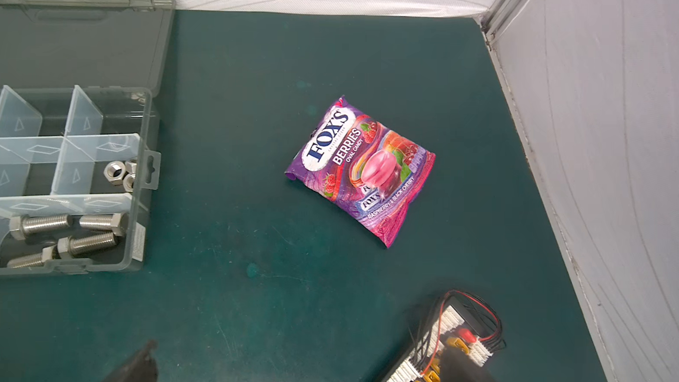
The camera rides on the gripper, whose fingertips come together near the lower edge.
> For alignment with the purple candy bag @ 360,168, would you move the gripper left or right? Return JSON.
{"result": "right"}
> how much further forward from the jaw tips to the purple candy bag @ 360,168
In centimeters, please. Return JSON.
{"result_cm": 26.4}
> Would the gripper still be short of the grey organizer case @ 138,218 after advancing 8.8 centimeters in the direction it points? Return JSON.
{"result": true}
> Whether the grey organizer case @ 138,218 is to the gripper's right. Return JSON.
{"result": false}
